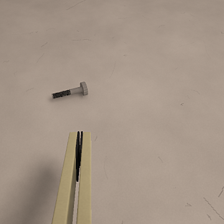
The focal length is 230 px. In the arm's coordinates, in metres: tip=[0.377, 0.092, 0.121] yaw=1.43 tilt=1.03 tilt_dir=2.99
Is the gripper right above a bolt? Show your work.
Bolt: pixel (72, 91)
Going straight down, the gripper lands at: (82, 178)
Error right in the image: about -0.010 m
Error up in the image: about 0.074 m
Image right, in the arm's axes = (cos(yaw), sin(yaw)) = (cos(1.43), sin(1.43)) = (0.140, 0.990)
Image up, in the arm's axes = (-sin(yaw), cos(yaw)) = (-0.990, 0.140)
Move = error right * image right + error up * image up = -0.010 * (0.140, 0.990) + 0.074 * (-0.990, 0.140) = (-0.075, 0.000) m
Goal = tip + move = (0.377, 0.092) + (-0.075, 0.000) = (0.302, 0.092) m
Length of the move = sqrt((-0.075)^2 + 0.000^2) = 0.075 m
Lined up (within 0.02 m)? 0.075 >= 0.02, so no
